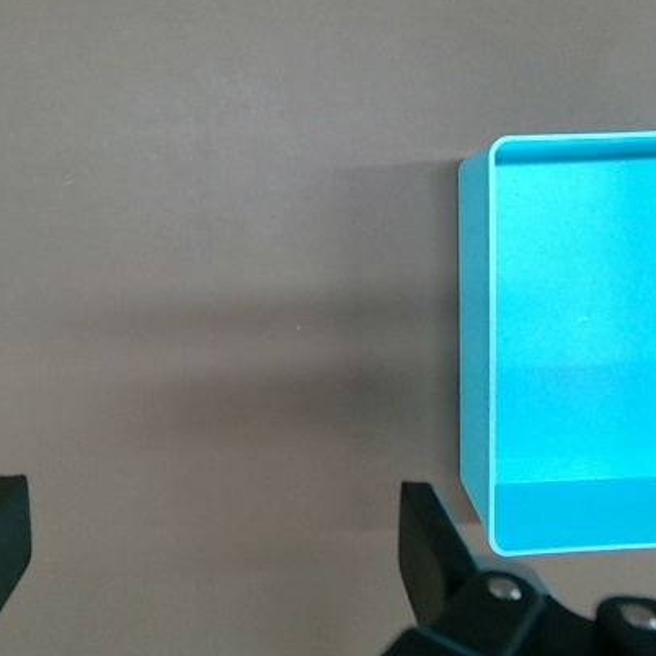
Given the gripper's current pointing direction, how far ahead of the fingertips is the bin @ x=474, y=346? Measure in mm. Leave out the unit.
343

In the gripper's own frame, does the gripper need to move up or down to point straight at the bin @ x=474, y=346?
down

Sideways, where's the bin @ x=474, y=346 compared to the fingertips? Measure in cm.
right 18.6

